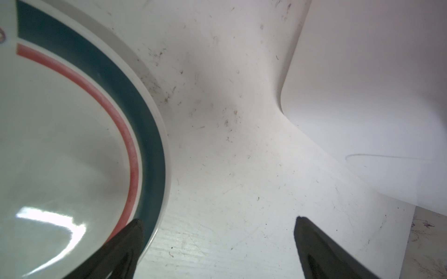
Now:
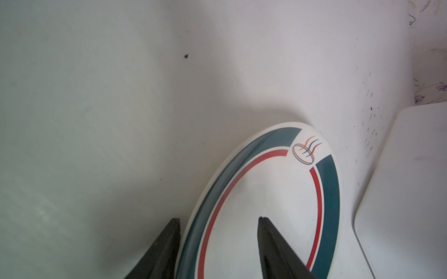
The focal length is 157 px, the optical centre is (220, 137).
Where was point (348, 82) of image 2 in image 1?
out of view
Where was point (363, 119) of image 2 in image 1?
out of view
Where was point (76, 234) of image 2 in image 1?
out of view
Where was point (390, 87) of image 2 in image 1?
out of view
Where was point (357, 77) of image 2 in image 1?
out of view
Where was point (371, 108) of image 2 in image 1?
out of view
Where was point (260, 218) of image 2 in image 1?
moved
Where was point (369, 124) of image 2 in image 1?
out of view
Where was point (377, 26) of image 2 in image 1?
out of view
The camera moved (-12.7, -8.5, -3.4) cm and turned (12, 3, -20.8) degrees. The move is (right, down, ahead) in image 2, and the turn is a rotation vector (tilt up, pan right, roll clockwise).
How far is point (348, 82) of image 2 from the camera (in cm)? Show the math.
In image 1: out of view, so can't triangulate
Depth by eye: about 19.4 cm
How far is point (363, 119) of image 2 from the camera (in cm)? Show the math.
In image 1: out of view, so can't triangulate
Depth by eye: about 22.3 cm
